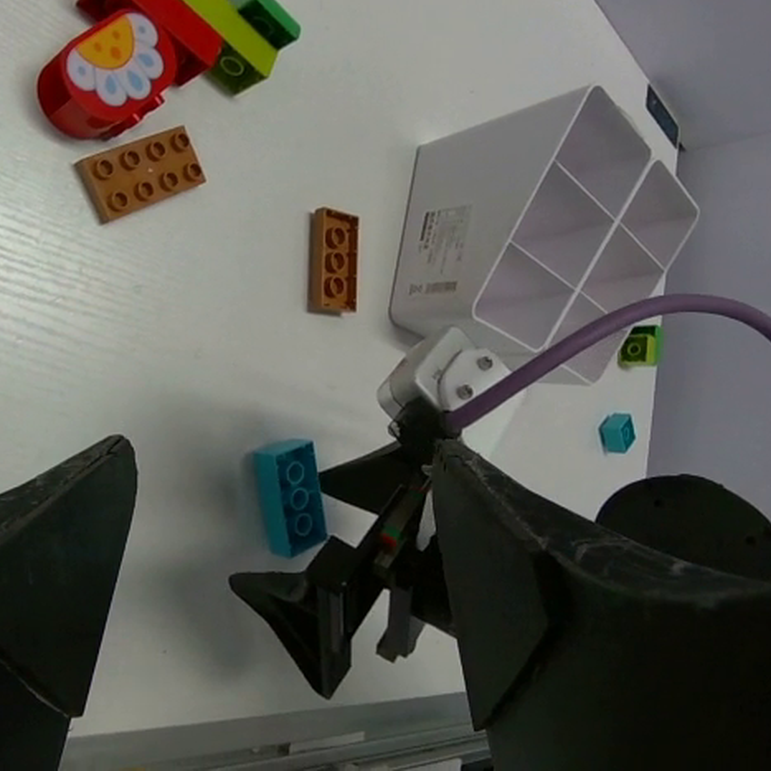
[INFO] remaining TCP advance to the yellow-green brick at (248, 56): 269 mm
[INFO] the orange brick at (127, 177) left or right of hand: left
[INFO] the green brick at (274, 28) sideways distance from gripper: left by 13 mm
[INFO] the orange brick at (127, 177) offset from the gripper tips along pointing direction: 201 mm
[INFO] left or right from the jaws to the yellow-green brick at (248, 56): left
